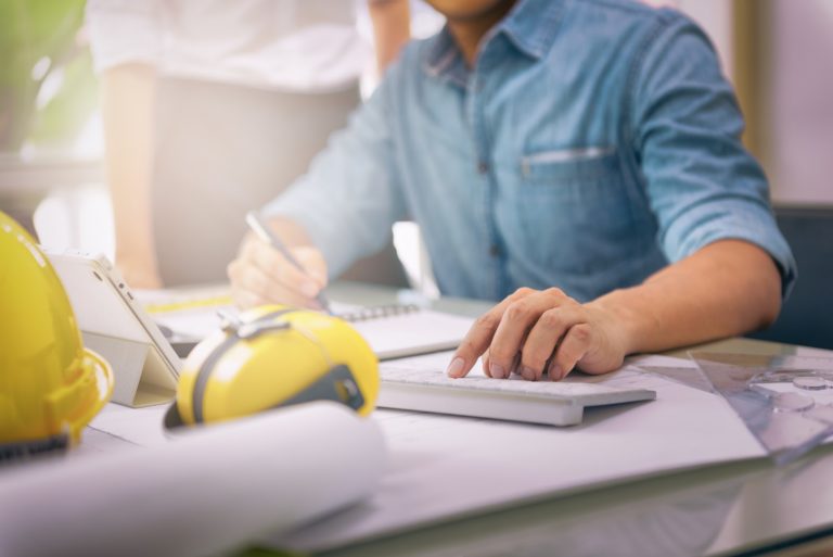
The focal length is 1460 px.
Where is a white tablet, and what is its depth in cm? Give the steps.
Position in the image: (118, 329)
Endpoints: (68, 251), (165, 401)
Size in pixels = sqrt((165 - 68)**2 + (401 - 251)**2) = 179 px
True size ~ 13.5 cm
Distance = focal length * true size / size in pixels = 1460 * 13.5 / 179 = 110.1 cm
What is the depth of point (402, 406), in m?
1.057
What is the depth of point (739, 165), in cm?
145.7
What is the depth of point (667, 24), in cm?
161.6
